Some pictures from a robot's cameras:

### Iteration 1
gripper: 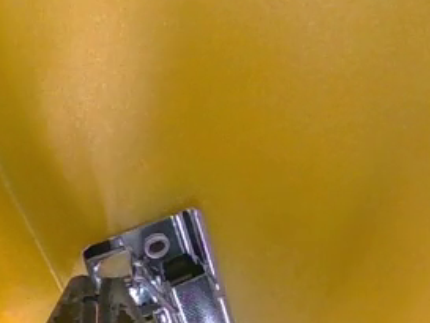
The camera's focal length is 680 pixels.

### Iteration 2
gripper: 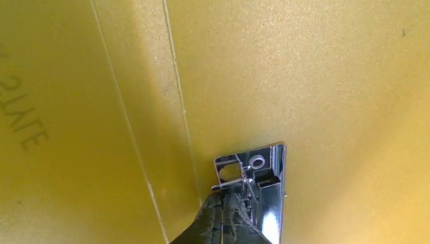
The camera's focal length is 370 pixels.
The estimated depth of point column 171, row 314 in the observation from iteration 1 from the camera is 16.5 cm.
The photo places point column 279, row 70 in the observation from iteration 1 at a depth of 15.4 cm.
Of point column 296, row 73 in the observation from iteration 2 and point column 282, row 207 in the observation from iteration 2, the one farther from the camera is point column 282, row 207 in the observation from iteration 2.
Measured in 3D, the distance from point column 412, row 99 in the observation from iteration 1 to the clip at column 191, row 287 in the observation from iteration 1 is 7.1 cm.
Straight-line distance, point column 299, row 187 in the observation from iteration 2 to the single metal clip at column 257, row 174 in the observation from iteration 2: 2.8 cm.
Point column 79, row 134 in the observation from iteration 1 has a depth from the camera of 13.7 cm.
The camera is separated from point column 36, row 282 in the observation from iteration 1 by 14.5 cm.
